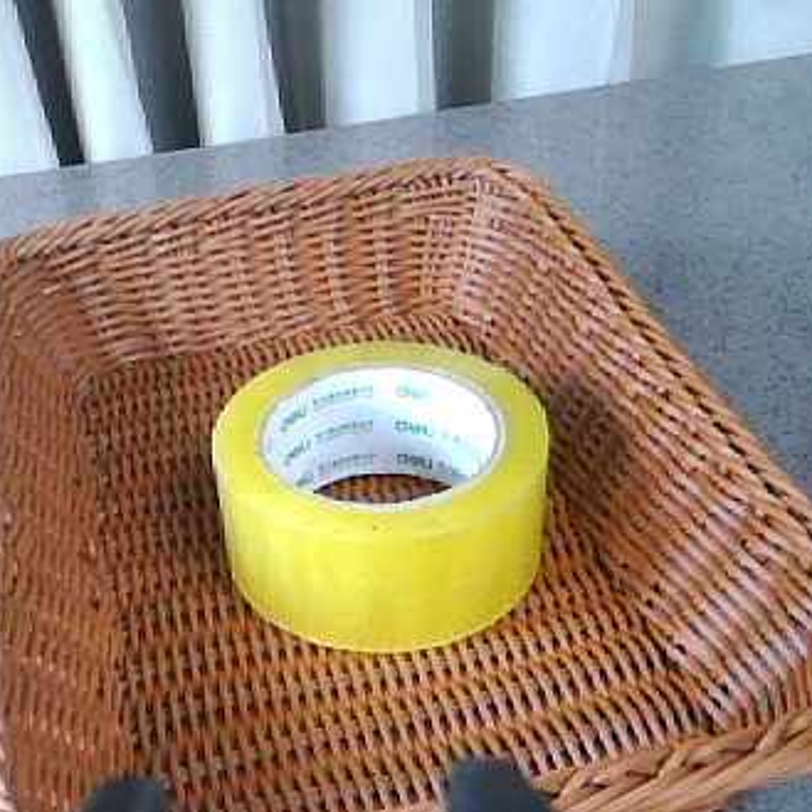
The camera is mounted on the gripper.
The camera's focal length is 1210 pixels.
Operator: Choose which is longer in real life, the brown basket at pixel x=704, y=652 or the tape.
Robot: The brown basket
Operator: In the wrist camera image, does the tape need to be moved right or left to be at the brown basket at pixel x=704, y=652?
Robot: Right
